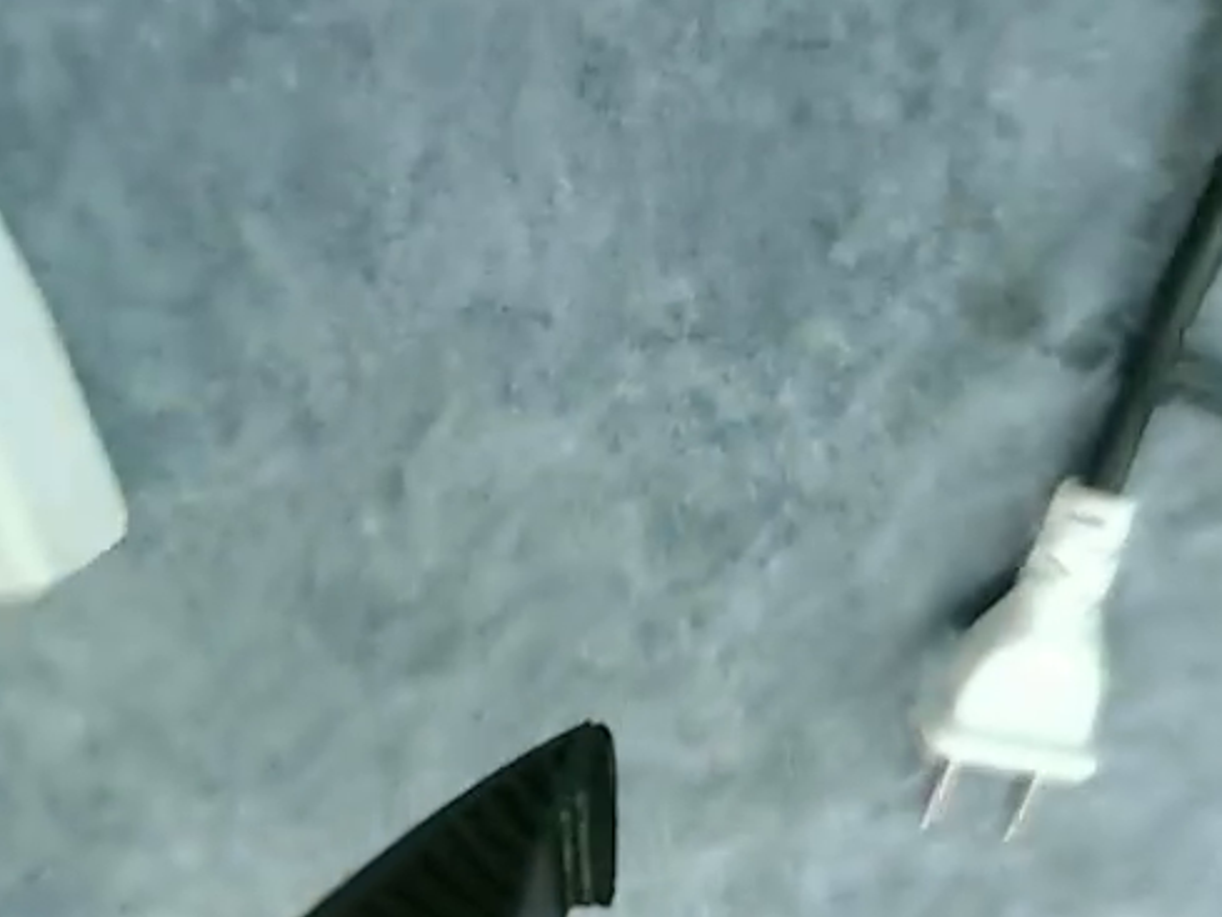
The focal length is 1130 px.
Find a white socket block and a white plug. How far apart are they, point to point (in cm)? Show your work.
White socket block: at (31, 503), depth ≈ 16.2 cm
White plug: at (1015, 715), depth ≈ 17.1 cm
Difference in the image plane ≈ 14.6 cm
Depth difference = 17.1 - 16.2 = 0.9 cm
Total distance = sqrt(difference in the image plane^2 + depth difference^2) = sqrt(14.6^2 + 0.9^2) = 14.6 cm
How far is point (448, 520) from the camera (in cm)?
17.1
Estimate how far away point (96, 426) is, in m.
0.166
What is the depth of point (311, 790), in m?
0.197
